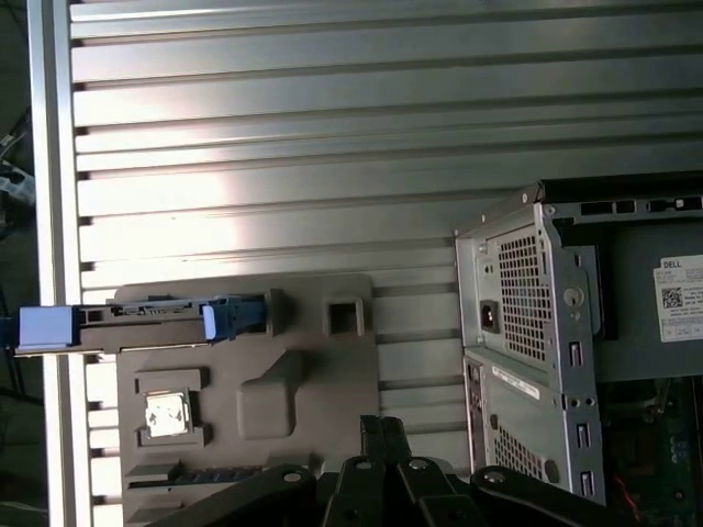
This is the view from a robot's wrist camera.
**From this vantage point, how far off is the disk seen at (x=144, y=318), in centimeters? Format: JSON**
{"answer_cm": 21.9}

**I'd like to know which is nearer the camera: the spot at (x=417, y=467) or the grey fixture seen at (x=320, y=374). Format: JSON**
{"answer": "spot at (x=417, y=467)"}

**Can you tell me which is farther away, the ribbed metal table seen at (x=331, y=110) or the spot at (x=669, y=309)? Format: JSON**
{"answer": "ribbed metal table seen at (x=331, y=110)"}

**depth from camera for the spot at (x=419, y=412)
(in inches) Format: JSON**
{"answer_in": 14.7}

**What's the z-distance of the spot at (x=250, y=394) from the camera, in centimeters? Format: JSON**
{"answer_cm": 22.8}

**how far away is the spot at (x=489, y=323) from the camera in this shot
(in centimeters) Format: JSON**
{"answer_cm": 33.7}

